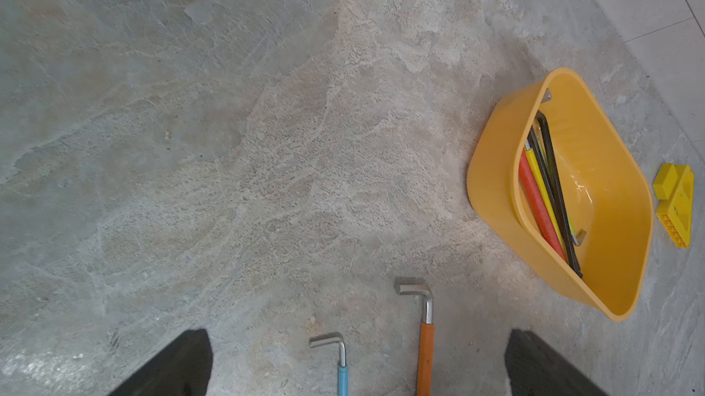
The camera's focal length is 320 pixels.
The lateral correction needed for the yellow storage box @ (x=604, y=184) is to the right.
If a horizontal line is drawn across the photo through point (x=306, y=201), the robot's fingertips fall below it.
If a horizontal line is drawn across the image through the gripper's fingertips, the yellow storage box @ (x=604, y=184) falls above it.
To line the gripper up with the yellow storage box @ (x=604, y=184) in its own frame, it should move 0.307 metres to the right and 0.118 metres down.
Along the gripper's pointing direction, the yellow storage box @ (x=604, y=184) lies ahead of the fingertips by 0.282 metres.
